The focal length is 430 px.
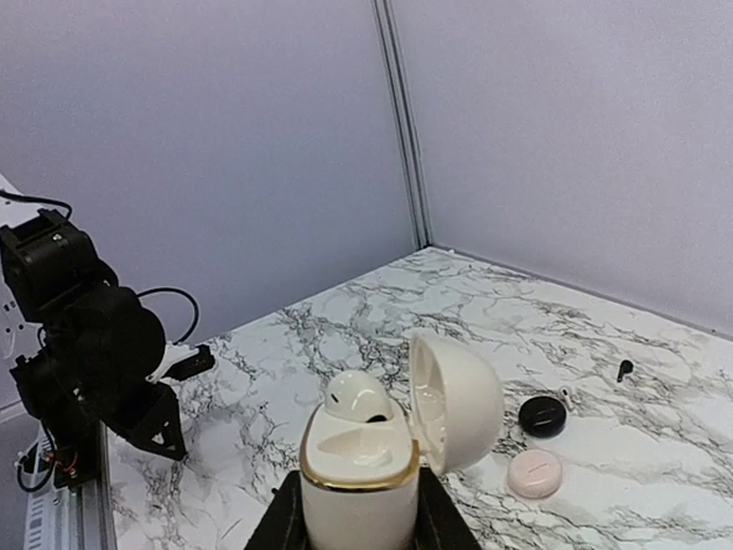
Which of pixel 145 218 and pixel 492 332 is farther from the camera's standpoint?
pixel 145 218

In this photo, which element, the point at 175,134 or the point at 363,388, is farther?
the point at 175,134

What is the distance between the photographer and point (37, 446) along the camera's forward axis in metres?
0.468

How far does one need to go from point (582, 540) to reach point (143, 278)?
2.412 feet

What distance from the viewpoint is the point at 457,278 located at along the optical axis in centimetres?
75.4

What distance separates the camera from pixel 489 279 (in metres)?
0.723

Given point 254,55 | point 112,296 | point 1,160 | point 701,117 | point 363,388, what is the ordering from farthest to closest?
point 254,55
point 1,160
point 701,117
point 112,296
point 363,388

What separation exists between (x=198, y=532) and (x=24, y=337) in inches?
12.14

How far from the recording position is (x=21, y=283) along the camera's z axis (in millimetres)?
268

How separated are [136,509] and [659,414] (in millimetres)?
554

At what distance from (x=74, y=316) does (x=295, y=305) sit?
50.0 cm

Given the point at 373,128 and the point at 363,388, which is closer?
the point at 363,388

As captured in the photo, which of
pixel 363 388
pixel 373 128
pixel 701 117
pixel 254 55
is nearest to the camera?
pixel 363 388

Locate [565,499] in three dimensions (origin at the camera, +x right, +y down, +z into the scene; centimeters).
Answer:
(17.0, 19.1, 30.3)

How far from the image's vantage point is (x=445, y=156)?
0.840 meters

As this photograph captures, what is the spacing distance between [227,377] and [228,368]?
0.027 meters

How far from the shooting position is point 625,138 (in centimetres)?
49.8

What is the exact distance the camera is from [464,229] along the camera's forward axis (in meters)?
0.863

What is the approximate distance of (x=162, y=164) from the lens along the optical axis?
0.662 m

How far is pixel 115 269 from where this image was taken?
655 mm

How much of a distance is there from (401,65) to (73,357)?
81.8 centimetres

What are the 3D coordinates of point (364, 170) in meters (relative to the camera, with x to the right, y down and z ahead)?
(-0.004, -0.221, 0.884)

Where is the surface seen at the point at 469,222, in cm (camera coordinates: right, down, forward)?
(20.9, -10.6, 84.3)
